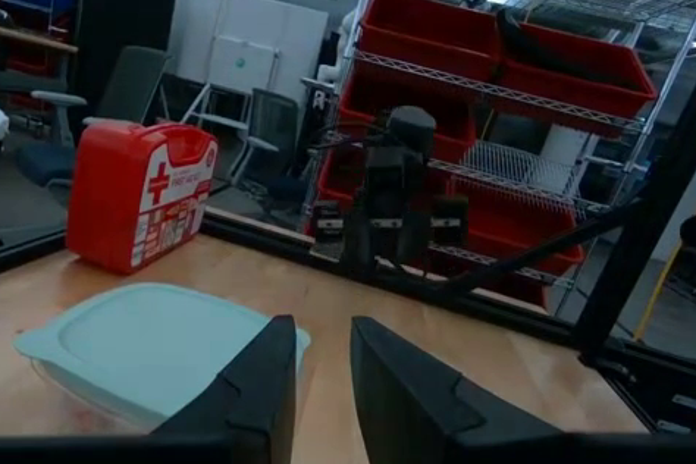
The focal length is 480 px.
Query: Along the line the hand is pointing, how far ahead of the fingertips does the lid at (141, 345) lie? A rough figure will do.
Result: 17 centimetres.
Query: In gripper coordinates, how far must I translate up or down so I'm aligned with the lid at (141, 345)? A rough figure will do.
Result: Down by 10 centimetres.
